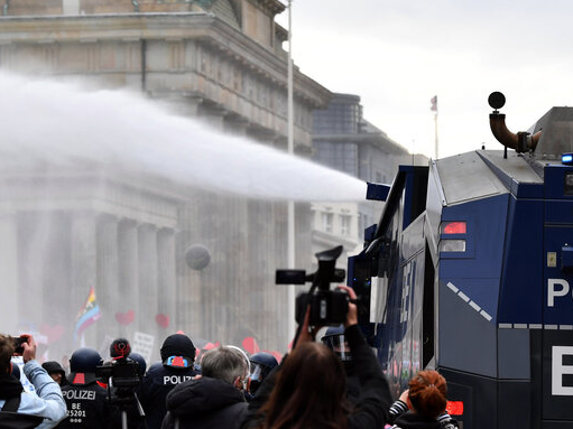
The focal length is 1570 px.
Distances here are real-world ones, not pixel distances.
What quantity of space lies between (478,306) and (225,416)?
2916 millimetres

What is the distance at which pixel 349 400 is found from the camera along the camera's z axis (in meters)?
6.80

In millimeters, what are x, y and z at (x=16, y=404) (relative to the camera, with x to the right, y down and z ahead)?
(-1498, 1057, 8750)

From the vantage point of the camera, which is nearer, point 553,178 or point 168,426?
point 168,426

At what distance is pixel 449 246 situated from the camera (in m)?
11.2

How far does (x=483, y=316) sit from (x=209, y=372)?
2697 mm

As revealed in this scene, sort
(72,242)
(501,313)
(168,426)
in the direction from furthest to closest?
1. (72,242)
2. (501,313)
3. (168,426)

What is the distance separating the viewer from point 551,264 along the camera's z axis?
10897mm

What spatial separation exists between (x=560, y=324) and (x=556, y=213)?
78cm

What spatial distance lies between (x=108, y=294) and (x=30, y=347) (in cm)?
6663

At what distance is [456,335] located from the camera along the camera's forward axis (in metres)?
10.9

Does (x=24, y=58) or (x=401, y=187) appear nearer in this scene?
(x=401, y=187)

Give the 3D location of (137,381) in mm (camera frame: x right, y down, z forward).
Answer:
(-1157, 1297, 12209)

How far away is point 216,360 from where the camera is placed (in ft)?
29.0

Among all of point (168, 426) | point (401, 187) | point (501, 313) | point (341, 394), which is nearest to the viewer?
point (341, 394)

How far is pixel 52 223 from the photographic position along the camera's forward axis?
250 ft

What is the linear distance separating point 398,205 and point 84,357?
10.1 feet

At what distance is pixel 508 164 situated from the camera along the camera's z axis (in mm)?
11864

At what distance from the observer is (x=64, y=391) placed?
45.0 feet

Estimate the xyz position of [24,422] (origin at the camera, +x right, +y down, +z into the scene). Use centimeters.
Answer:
(-144, 115, 867)

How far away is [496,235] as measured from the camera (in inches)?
433

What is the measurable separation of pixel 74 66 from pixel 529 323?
70.3m

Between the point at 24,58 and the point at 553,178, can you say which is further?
the point at 24,58
